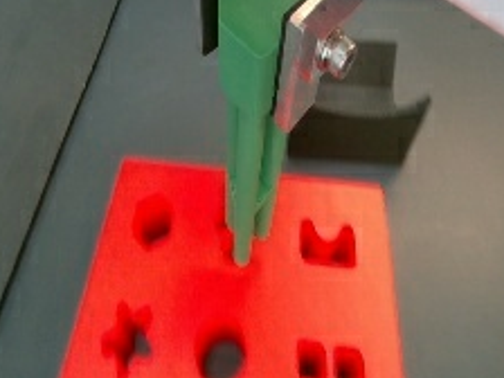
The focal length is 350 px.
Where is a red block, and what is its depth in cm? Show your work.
Location: (313, 325)
Edges: (86, 292), (392, 292)
Span in pixels = 392 - 86 = 306 px
True span ≈ 22.5 cm
Depth = focal length · true span / span in pixels = 350 · 22.5 / 306 = 25.7 cm
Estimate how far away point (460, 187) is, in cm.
34.5
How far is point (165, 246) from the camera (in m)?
0.278
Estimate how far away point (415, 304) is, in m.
0.296
